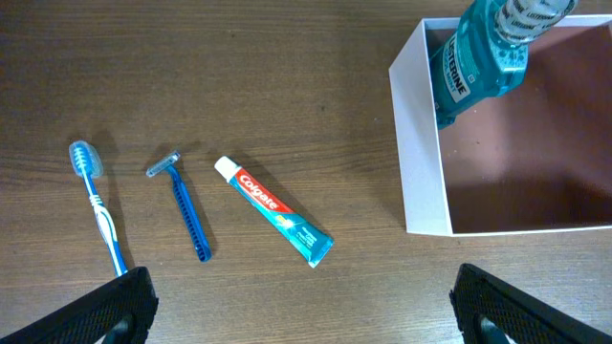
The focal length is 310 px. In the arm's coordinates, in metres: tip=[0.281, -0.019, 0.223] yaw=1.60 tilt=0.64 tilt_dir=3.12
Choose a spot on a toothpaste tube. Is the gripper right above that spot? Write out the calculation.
Toothpaste tube: at (309, 240)
Going straight down, the gripper lands at: (296, 247)
Gap right in the picture ~ 0.013 m
Gap up in the picture ~ 0.007 m
Picture right, in the arm's axes = (cos(yaw), sin(yaw)) = (cos(1.60), sin(1.60)) = (-0.029, 1.000)
Picture up, in the arm's axes = (-sin(yaw), cos(yaw)) = (-1.000, -0.029)
Move = gap right * picture right + gap up * picture up = 0.013 * (-0.029, 1.000) + 0.007 * (-1.000, -0.029) = (-0.007, 0.013) m
Goal = tip + move = (0.281, -0.019) + (-0.007, 0.013) = (0.274, -0.006) m
Length of the move = sqrt((-0.007)**2 + 0.013**2) = 0.015 m
Lined up (within 0.02 m)? 0.015 < 0.02, so yes
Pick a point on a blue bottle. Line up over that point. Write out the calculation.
Blue bottle: at (479, 62)
Going straight down, the gripper lands at: (296, 247)
Gap right in the picture ~ 0.137 m
Gap up in the picture ~ 0.143 m
Picture right, in the arm's axes = (cos(yaw), sin(yaw)) = (cos(1.60), sin(1.60)) = (-0.029, 1.000)
Picture up, in the arm's axes = (-sin(yaw), cos(yaw)) = (-1.000, -0.029)
Move = gap right * picture right + gap up * picture up = 0.137 * (-0.029, 1.000) + 0.143 * (-1.000, -0.029) = (-0.147, 0.133) m
Goal = tip + move = (0.281, -0.019) + (-0.147, 0.133) = (0.134, 0.114) m
Length of the move = sqrt((-0.147)**2 + 0.133**2) = 0.198 m
Already lined up (within 0.02 m)? 0.198 >= 0.02, so no
